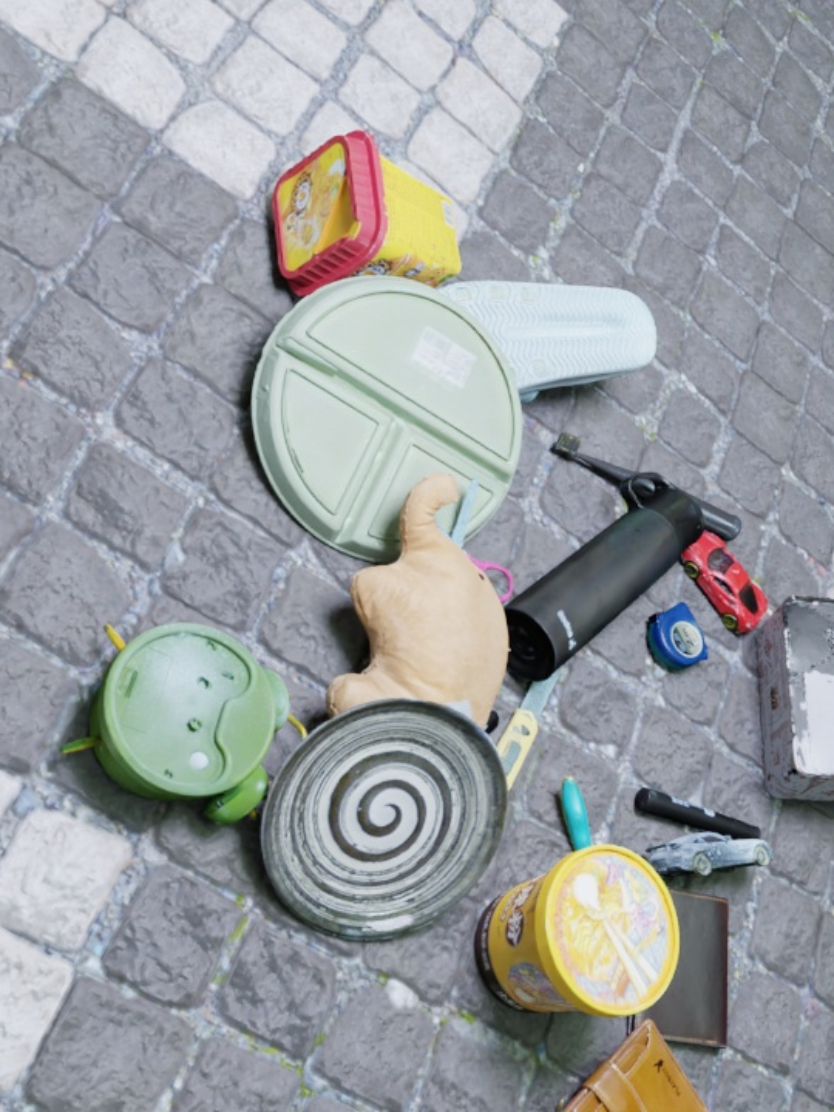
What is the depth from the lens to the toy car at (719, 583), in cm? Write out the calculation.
Edge pixels: (693, 542), (758, 626)
Actual size across the view ≈ 10.0 cm
Size in the image = √((758 − 693)² + (626 − 542)²) = 106 px
Focal length ≈ 1420 px
Depth = focal length × actual size ÷ size in the image = 1420 × 10.0 ÷ 106 = 134.0 cm
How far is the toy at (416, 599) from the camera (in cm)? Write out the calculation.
Edge pixels: (453, 477), (404, 699)
Actual size across the view ≈ 17.1 cm
Size in the image = √((453 − 404)² + (699 − 477)²) = 227 px
Depth = focal length × actual size ÷ size in the image = 1420 × 17.1 ÷ 227 = 107.0 cm
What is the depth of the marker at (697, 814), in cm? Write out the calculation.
Edge pixels: (634, 796), (758, 837)
Actual size across the view ≈ 11.3 cm
Size in the image = √((758 − 634)² + (837 − 796)²) = 131 px
Depth = focal length × actual size ÷ size in the image = 1420 × 11.3 ÷ 131 = 122.5 cm
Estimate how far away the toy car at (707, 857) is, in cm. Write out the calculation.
Edge pixels: (643, 855), (772, 852)
Actual size across the view ≈ 10.9 cm
Size in the image = √((772 − 643)² + (855 − 852)²) = 129 px
Depth = focal length × actual size ÷ size in the image = 1420 × 10.9 ÷ 129 = 120.0 cm
